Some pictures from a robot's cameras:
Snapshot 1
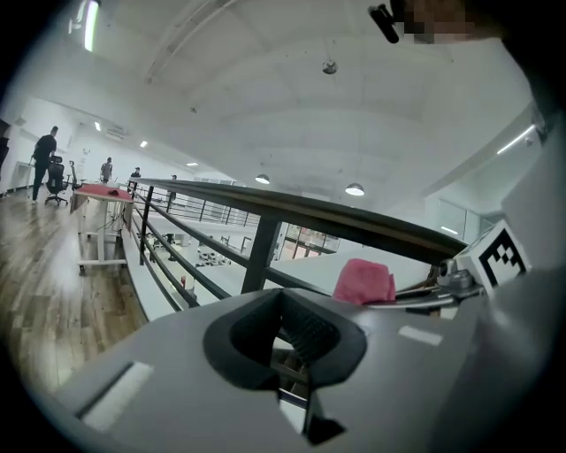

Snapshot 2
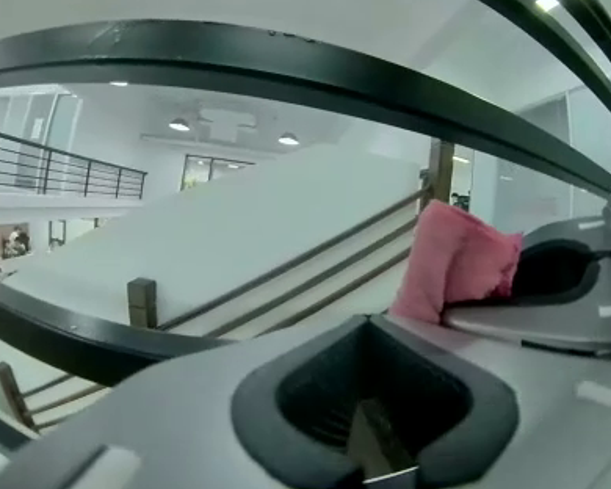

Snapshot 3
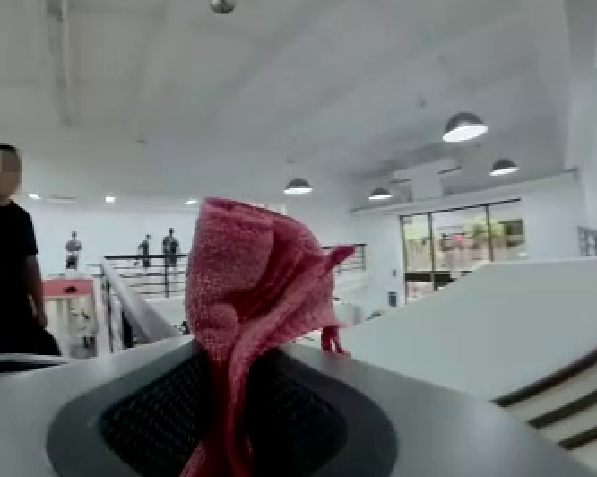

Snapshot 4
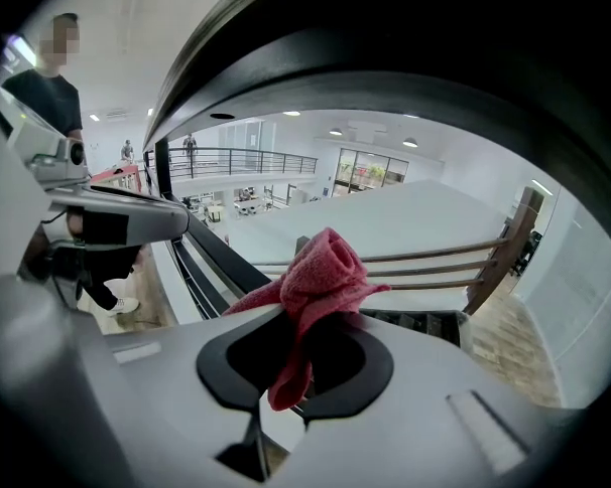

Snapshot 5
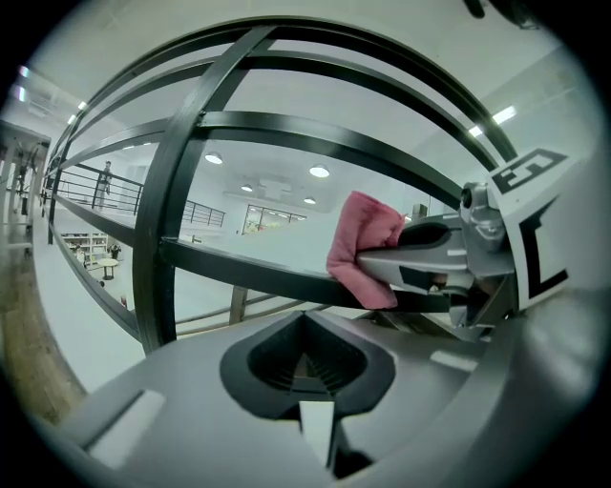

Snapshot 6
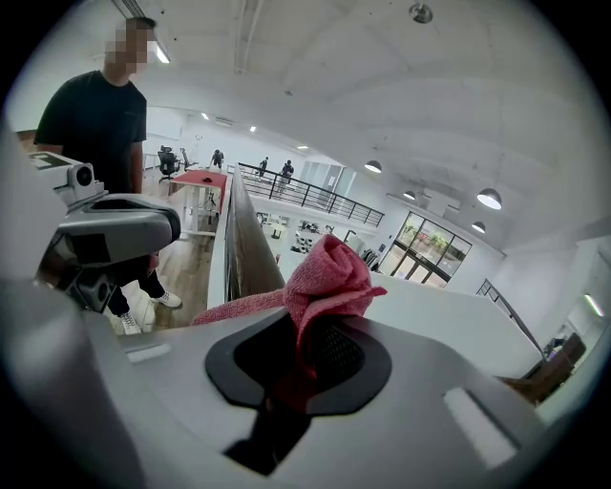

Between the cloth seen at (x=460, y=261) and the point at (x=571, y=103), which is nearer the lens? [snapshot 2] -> the cloth seen at (x=460, y=261)
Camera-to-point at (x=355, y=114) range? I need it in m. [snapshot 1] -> 2.04 metres
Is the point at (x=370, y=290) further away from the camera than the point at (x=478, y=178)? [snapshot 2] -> no
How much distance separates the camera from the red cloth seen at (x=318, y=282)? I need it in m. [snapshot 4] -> 0.09 metres
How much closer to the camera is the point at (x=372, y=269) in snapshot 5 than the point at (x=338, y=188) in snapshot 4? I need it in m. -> 6.82 metres
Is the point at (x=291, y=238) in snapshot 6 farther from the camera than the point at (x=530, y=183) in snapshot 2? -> yes
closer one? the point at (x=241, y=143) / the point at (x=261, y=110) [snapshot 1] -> the point at (x=261, y=110)
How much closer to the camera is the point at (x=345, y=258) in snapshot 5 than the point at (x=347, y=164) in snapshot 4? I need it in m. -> 6.15 metres
